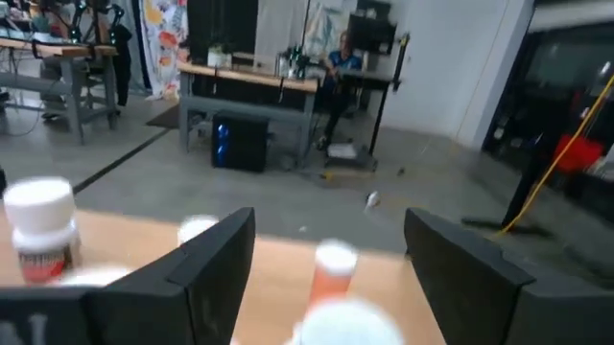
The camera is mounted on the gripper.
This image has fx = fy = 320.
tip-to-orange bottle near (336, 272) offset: Right: 0.8 centimeters, down: 6.6 centimeters, forward: 5.9 centimeters
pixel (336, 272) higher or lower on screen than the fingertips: Lower
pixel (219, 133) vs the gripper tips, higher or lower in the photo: Higher
